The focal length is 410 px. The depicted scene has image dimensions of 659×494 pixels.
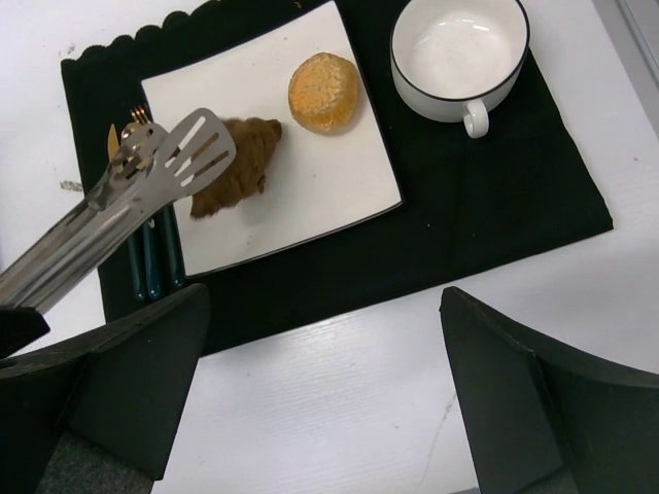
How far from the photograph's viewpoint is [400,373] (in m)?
0.346

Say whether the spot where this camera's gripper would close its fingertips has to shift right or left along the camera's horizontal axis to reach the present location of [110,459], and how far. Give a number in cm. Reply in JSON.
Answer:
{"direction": "left", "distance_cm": 4.5}

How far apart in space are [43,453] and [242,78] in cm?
38.8

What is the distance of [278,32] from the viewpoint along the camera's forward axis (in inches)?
15.63

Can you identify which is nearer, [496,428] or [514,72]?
[496,428]

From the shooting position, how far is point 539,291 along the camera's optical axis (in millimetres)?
331

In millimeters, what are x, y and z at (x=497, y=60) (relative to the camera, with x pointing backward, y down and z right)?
(-342, -157, 136)

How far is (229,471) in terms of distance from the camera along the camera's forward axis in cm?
36.5

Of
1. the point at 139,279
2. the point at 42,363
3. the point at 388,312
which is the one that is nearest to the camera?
the point at 42,363

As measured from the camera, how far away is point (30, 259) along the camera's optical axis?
22.3cm

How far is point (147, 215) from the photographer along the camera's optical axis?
250 millimetres

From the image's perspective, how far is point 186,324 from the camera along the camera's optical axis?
0.131m

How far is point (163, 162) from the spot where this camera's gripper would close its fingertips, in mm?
163

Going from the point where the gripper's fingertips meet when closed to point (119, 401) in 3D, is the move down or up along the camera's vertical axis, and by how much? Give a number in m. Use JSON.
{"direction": "down", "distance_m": 0.018}

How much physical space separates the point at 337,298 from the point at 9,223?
1.283 feet

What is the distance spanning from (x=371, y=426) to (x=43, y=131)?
1.576 ft

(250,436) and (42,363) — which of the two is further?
(250,436)

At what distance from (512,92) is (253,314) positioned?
0.301 m

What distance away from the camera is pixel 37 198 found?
450 mm

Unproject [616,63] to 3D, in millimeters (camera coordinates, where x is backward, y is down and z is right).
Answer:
(-340, -154, 237)

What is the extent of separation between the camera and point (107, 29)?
460 mm

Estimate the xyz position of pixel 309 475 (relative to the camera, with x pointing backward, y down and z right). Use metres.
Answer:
(-0.351, 0.203, -0.026)

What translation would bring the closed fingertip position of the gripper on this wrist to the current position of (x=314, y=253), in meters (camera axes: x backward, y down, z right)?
(-0.217, -0.010, -0.016)

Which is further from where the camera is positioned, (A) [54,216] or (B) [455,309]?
(A) [54,216]

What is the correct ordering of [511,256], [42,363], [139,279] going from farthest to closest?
1. [139,279]
2. [511,256]
3. [42,363]

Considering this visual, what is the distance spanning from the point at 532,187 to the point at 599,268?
0.274ft

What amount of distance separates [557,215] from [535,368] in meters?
0.288
